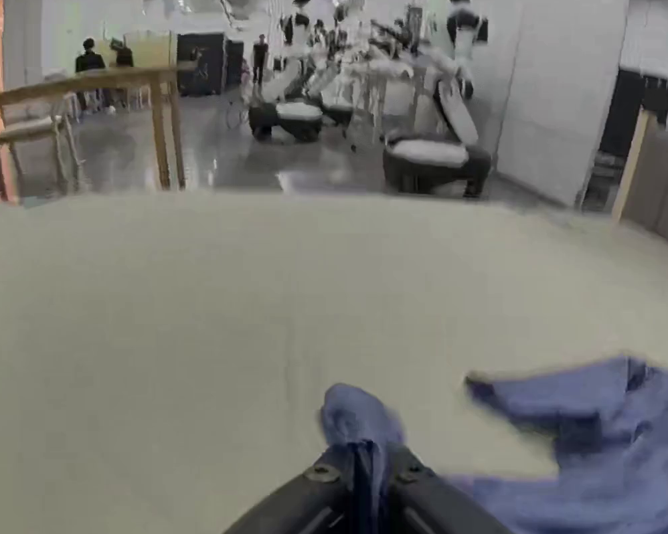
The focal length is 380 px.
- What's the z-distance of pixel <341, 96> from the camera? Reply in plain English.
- The camera is separated from pixel <341, 96> by 4.51 meters.
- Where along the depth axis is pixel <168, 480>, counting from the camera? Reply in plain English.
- The estimated depth of pixel <168, 480> from the camera is 0.26 meters.
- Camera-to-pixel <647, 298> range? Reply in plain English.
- The z-distance from the camera to pixel <647, 298> is 0.58 meters.
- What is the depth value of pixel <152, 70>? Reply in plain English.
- The range from the camera to pixel <152, 70> is 1.28 meters.
